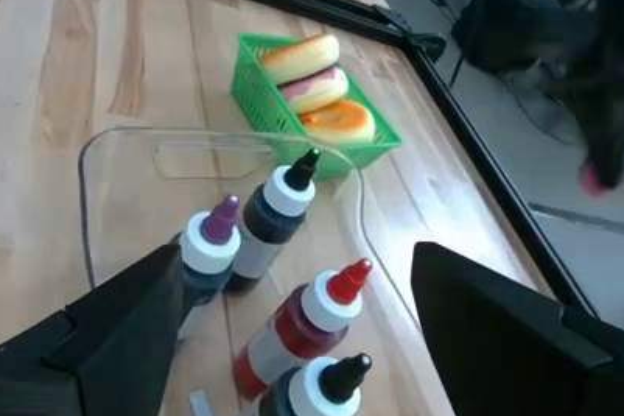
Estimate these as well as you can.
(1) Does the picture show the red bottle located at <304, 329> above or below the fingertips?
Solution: In the picture, the red bottle located at <304, 329> is below the fingertips.
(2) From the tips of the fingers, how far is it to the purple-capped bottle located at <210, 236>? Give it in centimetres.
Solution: About 13.0 cm straight-line.
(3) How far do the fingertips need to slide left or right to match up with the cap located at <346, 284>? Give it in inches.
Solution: My estimate is 1.1 in to the right.
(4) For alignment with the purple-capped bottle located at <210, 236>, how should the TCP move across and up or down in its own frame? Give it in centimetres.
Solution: You'd move 3.4 cm to the left and 4.9 cm down.
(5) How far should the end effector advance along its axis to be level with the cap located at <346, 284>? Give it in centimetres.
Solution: Roughly 11.2 cm.
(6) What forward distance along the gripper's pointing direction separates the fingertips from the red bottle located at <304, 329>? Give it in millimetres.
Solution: Around 113 mm forward.
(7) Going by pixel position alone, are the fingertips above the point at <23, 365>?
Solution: Yes.
